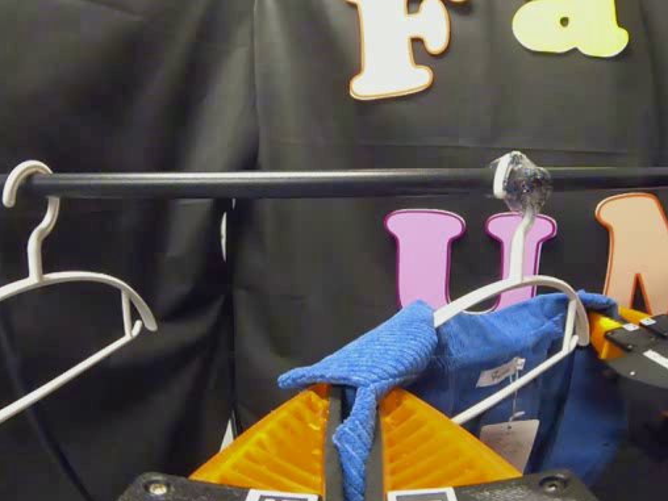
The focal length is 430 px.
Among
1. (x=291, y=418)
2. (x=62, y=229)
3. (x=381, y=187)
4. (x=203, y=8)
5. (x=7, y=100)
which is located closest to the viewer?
(x=291, y=418)

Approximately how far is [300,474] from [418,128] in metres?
0.72

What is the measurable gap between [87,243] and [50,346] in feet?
0.66

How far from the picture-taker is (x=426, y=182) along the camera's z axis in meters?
0.23

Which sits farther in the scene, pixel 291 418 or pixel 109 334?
pixel 109 334

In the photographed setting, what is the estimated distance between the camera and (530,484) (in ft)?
0.23

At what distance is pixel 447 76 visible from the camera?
684 millimetres

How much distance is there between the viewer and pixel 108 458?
1.975ft

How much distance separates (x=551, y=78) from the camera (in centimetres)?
61.4

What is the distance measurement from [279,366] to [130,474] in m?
0.43

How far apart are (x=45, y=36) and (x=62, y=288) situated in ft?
1.44

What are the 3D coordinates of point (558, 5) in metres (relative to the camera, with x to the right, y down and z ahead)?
(0.422, -0.500, 0.574)

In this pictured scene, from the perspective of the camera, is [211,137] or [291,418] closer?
[291,418]

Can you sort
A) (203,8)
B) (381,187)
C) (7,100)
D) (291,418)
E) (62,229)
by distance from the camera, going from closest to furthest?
(291,418) → (381,187) → (7,100) → (62,229) → (203,8)

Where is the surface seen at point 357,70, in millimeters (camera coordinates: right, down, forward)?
(43, -395, 745)

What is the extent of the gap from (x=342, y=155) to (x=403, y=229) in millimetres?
198

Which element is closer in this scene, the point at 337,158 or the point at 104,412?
the point at 104,412

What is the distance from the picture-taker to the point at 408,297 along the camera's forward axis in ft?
2.57

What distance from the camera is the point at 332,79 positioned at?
0.77 m

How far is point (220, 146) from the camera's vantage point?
784 millimetres

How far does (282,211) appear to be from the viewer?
84.7cm

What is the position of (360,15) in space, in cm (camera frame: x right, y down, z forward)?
(5.1, -53.2, 72.0)

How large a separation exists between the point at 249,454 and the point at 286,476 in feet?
0.04
